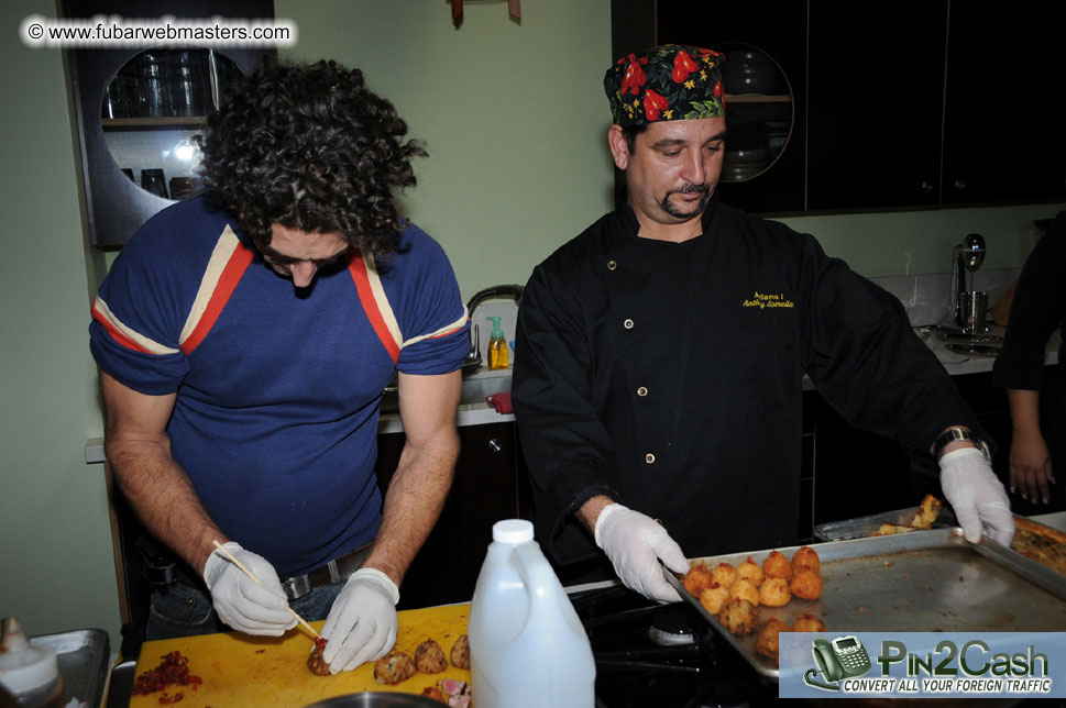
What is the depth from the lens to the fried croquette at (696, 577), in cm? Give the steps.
Edge pixels: (707, 567), (686, 589)
True size across the view ~ 4.5 cm
Apparent size = sqrt((707 - 686)**2 + (589 - 567)**2) = 30 px
Focal length ~ 800 px
Distance from the camera = focal length * true size / apparent size = 800 * 4.5 / 30 = 120.0 cm
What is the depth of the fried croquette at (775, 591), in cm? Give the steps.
Edge pixels: (759, 593), (791, 593)
True size across the view ~ 4.6 cm
Apparent size = 791 - 759 = 32 px
Distance from the camera = focal length * true size / apparent size = 800 * 4.6 / 32 = 115.0 cm
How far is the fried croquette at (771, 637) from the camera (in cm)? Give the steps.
Edge pixels: (779, 619), (763, 657)
True size across the view ~ 5.3 cm
Apparent size = sqrt((779 - 763)**2 + (657 - 619)**2) = 41 px
Distance from the camera = focal length * true size / apparent size = 800 * 5.3 / 41 = 103.4 cm
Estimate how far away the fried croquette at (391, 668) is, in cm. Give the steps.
Edge pixels: (373, 668), (415, 668)
True size across the view ~ 6.1 cm
Apparent size = 415 - 373 = 42 px
Distance from the camera = focal length * true size / apparent size = 800 * 6.1 / 42 = 116.2 cm
